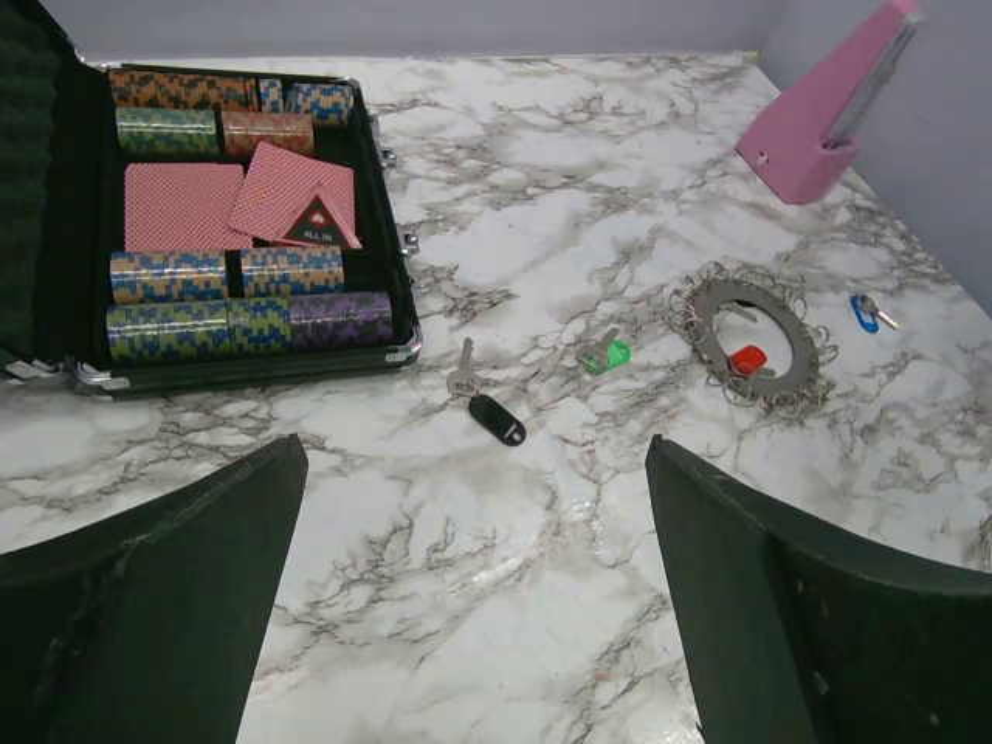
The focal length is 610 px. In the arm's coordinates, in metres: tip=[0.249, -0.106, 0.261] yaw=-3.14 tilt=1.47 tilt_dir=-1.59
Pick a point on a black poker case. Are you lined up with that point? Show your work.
Black poker case: pixel (64, 163)
Going straight down, the gripper lands at: (381, 646)
Offset right in the picture ~ -0.256 m
Offset up in the picture ~ 0.290 m
Picture right, in the arm's axes = (cos(yaw), sin(yaw)) = (cos(-3.14), sin(-3.14)) = (-1.000, -0.002)
Picture up, in the arm's axes = (-sin(yaw), cos(yaw)) = (0.002, -1.000)
Move = offset right * picture right + offset up * picture up = -0.256 * (-1.000, -0.002) + 0.290 * (0.002, -1.000) = (0.257, -0.289) m
Target = tip + move = (0.249, -0.106) + (0.257, -0.289) = (0.506, -0.395) m
Length of the move = sqrt(0.257**2 + (-0.289)**2) = 0.387 m
Lined up (within 0.02 m)? 0.387 >= 0.02, so no
